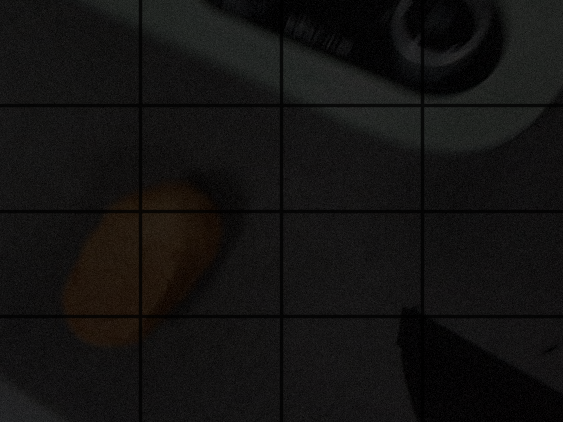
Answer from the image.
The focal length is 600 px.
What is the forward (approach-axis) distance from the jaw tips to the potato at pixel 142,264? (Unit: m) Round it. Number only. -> 0.14
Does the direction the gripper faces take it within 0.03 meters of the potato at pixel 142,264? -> No
